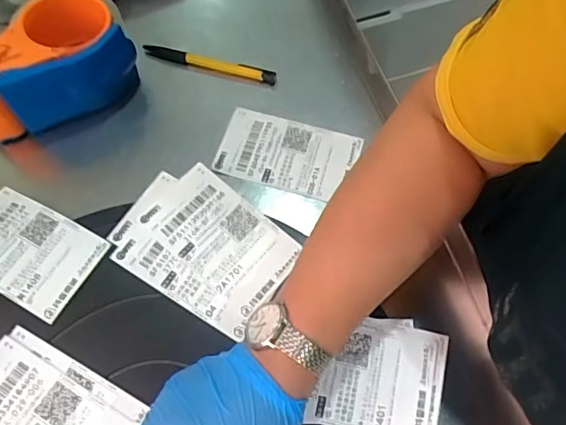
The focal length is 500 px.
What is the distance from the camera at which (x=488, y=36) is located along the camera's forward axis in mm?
257

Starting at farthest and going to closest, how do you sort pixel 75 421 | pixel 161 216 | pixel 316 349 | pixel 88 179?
pixel 88 179, pixel 161 216, pixel 75 421, pixel 316 349

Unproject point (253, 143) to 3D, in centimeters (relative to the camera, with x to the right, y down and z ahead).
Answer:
(-2.9, -6.7, 49.0)

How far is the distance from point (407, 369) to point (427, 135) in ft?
0.588

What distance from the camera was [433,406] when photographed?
14.36 inches

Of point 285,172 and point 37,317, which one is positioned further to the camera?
point 285,172

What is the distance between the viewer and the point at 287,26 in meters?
0.539

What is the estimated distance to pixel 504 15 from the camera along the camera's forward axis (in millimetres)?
243

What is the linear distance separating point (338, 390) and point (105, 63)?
0.359 metres

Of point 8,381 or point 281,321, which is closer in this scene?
point 281,321

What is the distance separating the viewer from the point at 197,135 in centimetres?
51.8

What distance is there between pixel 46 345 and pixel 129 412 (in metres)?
0.085

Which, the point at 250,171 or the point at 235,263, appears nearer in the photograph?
the point at 235,263

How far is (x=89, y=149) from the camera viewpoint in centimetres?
51.1

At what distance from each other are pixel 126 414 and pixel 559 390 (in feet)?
0.957

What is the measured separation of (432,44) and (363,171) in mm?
1041

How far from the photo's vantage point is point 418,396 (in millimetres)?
368

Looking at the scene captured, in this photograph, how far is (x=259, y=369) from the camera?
0.951 ft

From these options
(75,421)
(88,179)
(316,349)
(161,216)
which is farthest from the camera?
(88,179)

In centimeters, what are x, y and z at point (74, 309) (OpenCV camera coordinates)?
(-16.6, 7.7, 40.8)

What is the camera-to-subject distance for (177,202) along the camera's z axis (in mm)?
443

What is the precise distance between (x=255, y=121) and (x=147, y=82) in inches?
5.07

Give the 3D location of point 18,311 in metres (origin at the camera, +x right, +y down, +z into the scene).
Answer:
(-0.208, 0.078, 0.407)
